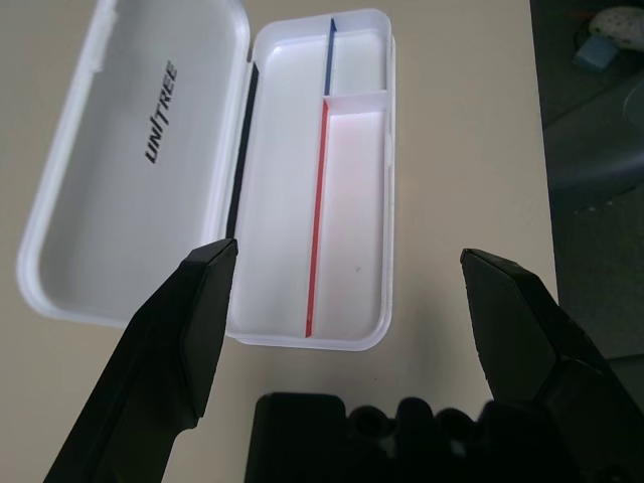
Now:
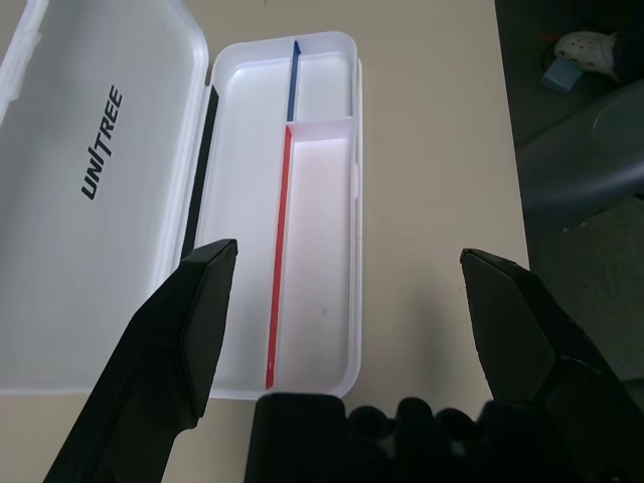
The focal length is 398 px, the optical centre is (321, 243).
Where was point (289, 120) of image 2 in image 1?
[326, 94]
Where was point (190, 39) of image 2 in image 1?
[233, 18]
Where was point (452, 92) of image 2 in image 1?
[482, 67]
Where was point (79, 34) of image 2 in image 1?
[143, 13]
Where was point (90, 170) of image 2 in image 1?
[151, 137]
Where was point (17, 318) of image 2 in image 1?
[100, 260]
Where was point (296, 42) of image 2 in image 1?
[332, 20]
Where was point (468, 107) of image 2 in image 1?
[497, 81]
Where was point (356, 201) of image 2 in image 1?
[389, 170]
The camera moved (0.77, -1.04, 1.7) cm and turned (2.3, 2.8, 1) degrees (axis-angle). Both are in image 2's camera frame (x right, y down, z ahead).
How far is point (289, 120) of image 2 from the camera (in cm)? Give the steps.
In image 1: (326, 94)
Lens distortion: small
With the camera's turn undone = (326, 94) rotated by (-2.3, -2.8, -1) degrees = (304, 112)
Shift in x = 304 - 289 = 15 px
Pixels from centre = 304 - 321 = -17 px
Depth = (focal length × move right - pixels from centre × move ahead) / shift = (398 × 0.77 - (-17) × 1.7) / 15 = (306.46 - (-28.9)) / 15 = 335.36 / 15 = 22.4 cm
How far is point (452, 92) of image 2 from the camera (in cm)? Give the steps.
In image 1: (482, 67)
Lens distortion: small
With the camera's turn undone = (482, 67) rotated by (-2.3, -2.8, -1) degrees = (455, 86)
Shift in y = 86 - 92 = -6 px, too small to triangulate
Estimated depth ≈ 21.3 cm
